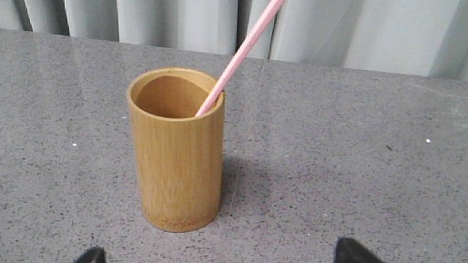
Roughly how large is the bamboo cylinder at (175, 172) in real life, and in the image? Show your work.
Real span ≈ 14.8 cm
Edges: (175, 67), (175, 231)
Span in the image = 231 - 67 = 164 px
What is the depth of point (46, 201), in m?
0.441
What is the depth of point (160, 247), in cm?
40.1
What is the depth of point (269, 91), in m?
0.618
